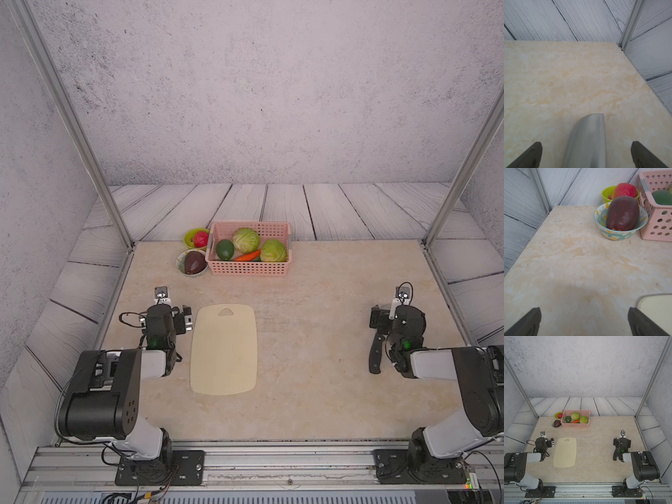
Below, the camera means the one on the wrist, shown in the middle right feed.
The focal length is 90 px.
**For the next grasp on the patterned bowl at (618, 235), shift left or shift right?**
right

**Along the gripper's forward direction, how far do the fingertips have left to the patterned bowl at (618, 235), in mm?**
134

